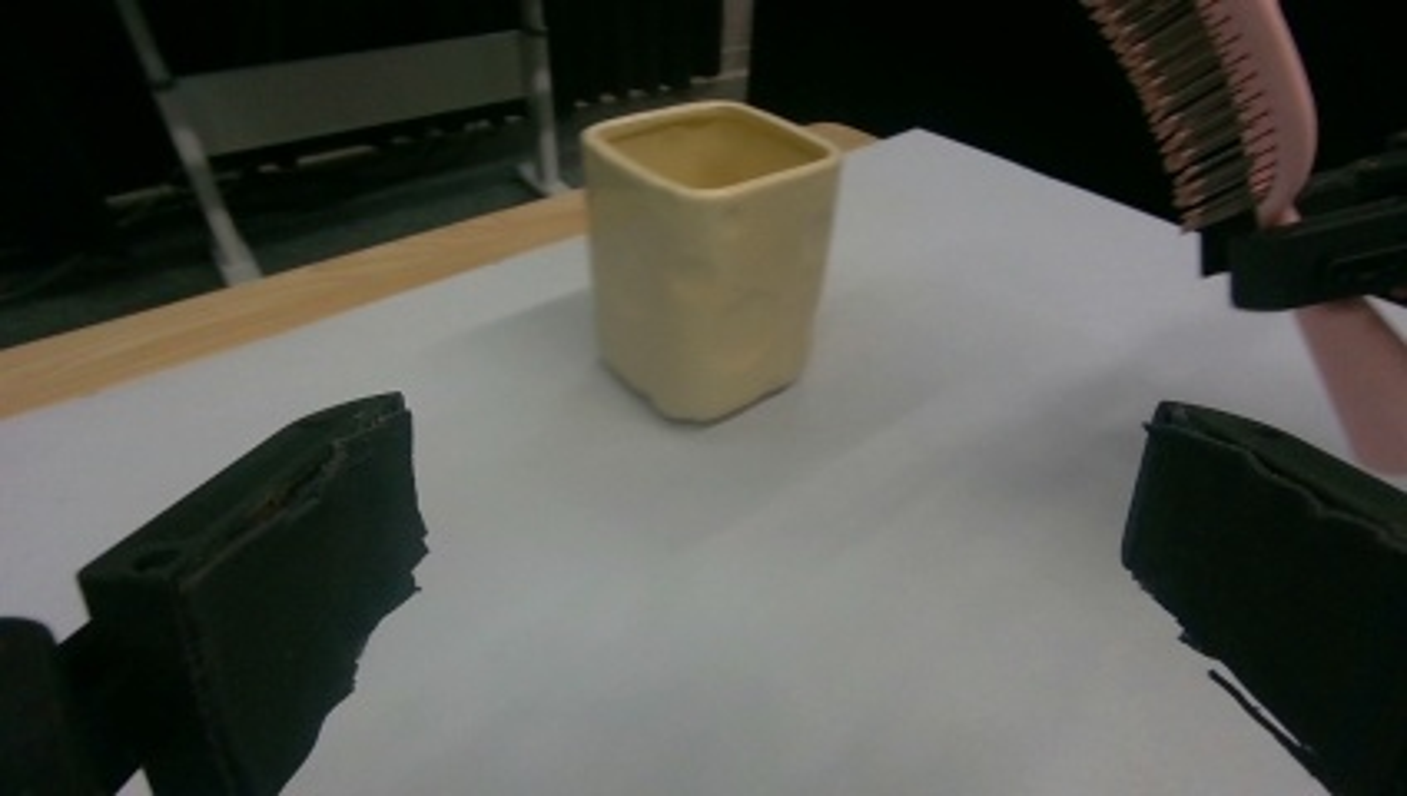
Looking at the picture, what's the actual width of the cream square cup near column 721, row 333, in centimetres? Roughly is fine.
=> Best guess: 10 centimetres.
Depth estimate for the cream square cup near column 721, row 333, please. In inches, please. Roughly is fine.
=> It's about 11 inches away.
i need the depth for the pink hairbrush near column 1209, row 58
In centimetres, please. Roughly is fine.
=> 18 centimetres.
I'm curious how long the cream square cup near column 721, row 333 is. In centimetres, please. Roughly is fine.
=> Around 14 centimetres long.
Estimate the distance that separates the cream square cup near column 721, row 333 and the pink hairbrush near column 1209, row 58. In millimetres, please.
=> About 168 millimetres apart.
